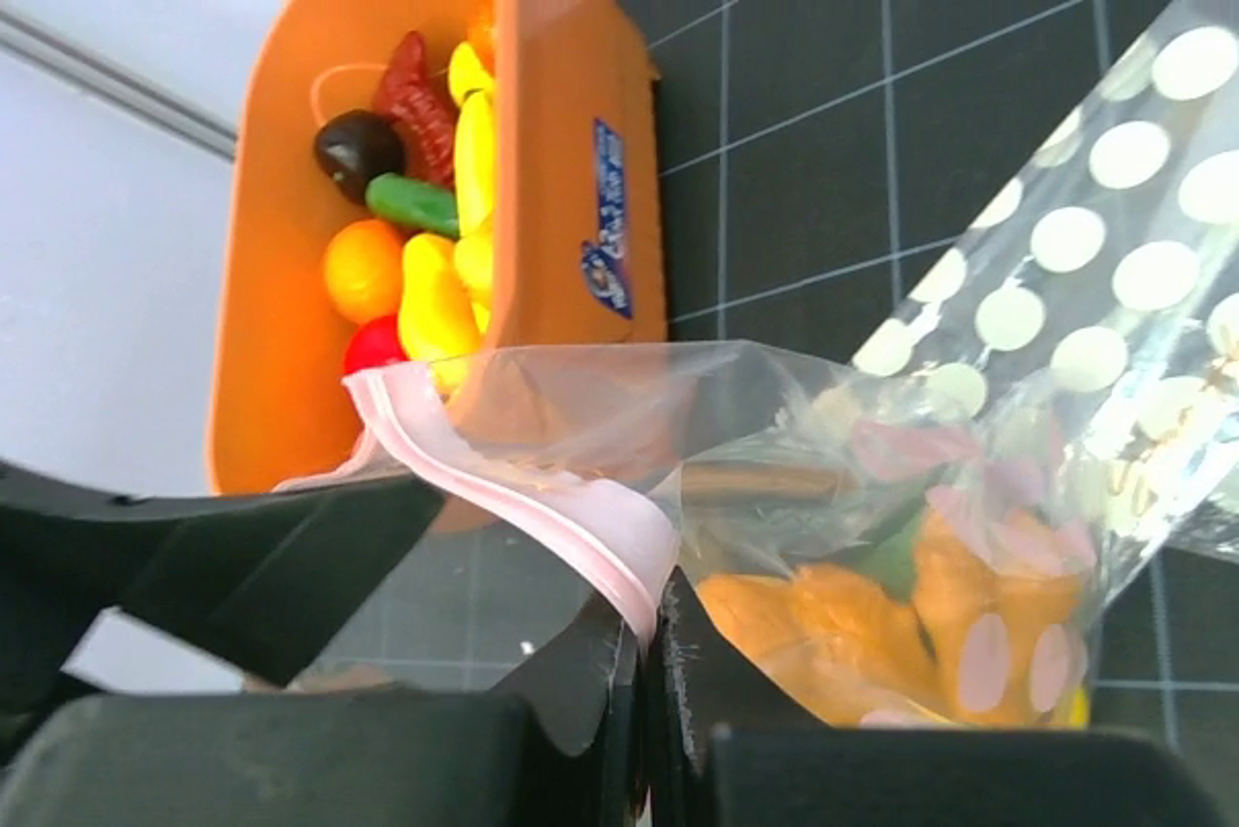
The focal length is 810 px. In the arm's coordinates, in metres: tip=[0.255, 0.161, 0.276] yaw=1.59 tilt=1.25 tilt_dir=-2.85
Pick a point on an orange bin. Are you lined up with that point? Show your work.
Orange bin: pixel (571, 56)
Going straight down, the gripper lands at: (952, 648)
Gap right in the picture: about -0.165 m
Gap up in the picture: about 0.322 m
Picture right, in the arm's axes = (cos(yaw), sin(yaw)) = (cos(1.59), sin(1.59)) = (-0.019, 1.000)
Picture up, in the arm's axes = (-sin(yaw), cos(yaw)) = (-1.000, -0.019)
Move = gap right * picture right + gap up * picture up = -0.165 * (-0.019, 1.000) + 0.322 * (-1.000, -0.019) = (-0.319, -0.171) m
New position = tip + move = (0.255, 0.161) + (-0.319, -0.171) = (-0.064, -0.010) m
Distance to move = sqrt((-0.319)^2 + (-0.171)^2) = 0.362 m
Lined up (within 0.02 m)? 0.362 >= 0.02, so no
